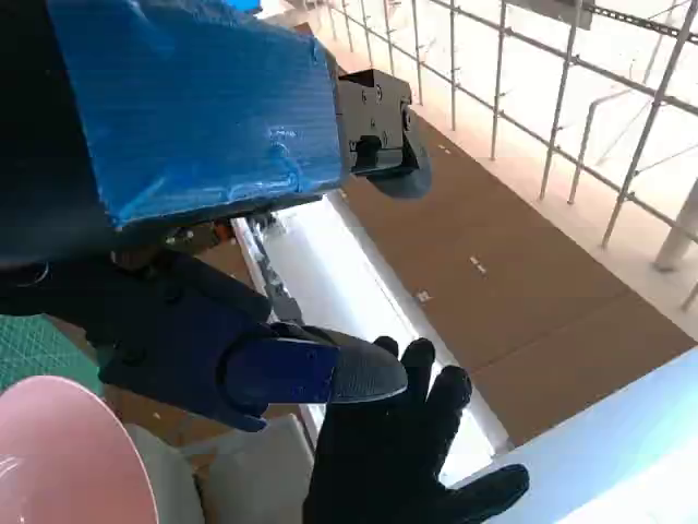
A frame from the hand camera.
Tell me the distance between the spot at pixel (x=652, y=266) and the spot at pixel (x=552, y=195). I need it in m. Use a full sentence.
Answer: The vector from the spot at pixel (x=652, y=266) to the spot at pixel (x=552, y=195) has a length of 0.79m.
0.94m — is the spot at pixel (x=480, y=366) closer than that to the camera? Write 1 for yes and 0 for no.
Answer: 0
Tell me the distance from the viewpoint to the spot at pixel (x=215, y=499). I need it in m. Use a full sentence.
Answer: The depth of the spot at pixel (x=215, y=499) is 1.41m.
